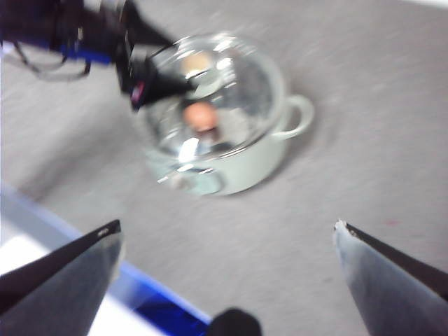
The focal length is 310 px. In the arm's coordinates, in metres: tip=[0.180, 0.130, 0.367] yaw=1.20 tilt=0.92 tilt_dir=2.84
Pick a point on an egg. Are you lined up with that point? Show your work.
Egg: pixel (199, 115)
Where the gripper would land, going straight down: (251, 319)
Error right in the picture ≈ -0.073 m
Error up in the picture ≈ 0.295 m
Picture right, in the arm's axes = (cos(yaw), sin(yaw)) = (cos(1.20), sin(1.20)) = (0.362, 0.932)
Picture up, in the arm's axes = (-sin(yaw), cos(yaw)) = (-0.932, 0.362)
Move = error right * picture right + error up * picture up = -0.073 * (0.362, 0.932) + 0.295 * (-0.932, 0.362) = (-0.301, 0.039) m
Target = tip + move = (0.180, 0.130) + (-0.301, 0.039) = (-0.121, 0.169) m
Length of the move = sqrt((-0.301)^2 + 0.039^2) = 0.304 m
Lined up (within 0.02 m)? 0.304 >= 0.02, so no
